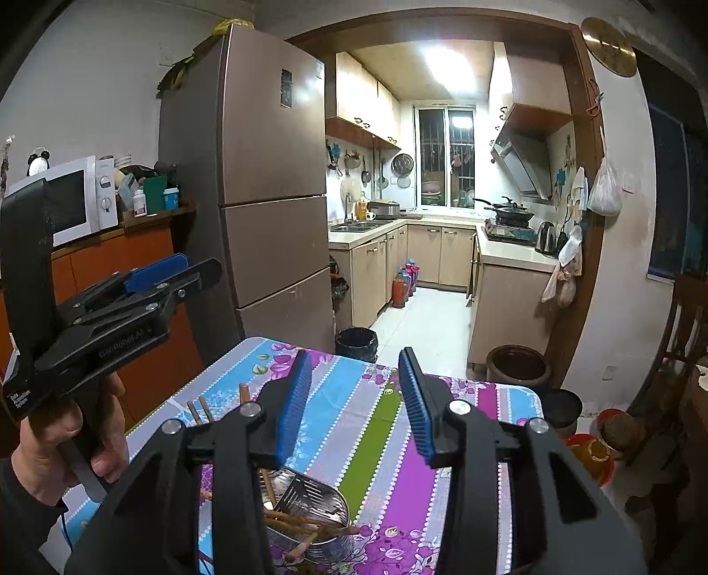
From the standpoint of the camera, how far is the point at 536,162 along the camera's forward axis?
1494mm

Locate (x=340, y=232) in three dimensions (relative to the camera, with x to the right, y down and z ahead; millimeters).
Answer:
(-115, -479, 2123)

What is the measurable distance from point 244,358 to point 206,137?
0.731m

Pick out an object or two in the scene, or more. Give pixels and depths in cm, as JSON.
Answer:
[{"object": "holder", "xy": [318, 497], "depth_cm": 22.4}]

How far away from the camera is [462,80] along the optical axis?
192.6 centimetres

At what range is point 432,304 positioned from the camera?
2.710 metres

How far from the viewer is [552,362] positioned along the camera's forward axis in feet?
4.112

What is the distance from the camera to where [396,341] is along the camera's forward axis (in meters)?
2.076

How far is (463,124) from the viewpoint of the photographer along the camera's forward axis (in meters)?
2.718

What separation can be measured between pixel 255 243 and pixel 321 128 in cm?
63.1

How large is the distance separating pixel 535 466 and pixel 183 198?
112.5 centimetres

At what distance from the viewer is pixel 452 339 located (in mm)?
2057

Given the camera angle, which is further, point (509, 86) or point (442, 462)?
point (509, 86)

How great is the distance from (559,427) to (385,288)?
1828 mm

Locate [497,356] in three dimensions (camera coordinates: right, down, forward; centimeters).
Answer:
(79.5, 35.8, 134.3)

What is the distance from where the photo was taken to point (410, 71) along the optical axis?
1.901 meters

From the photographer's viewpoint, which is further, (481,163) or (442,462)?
(481,163)

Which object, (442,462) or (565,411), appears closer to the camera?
(442,462)
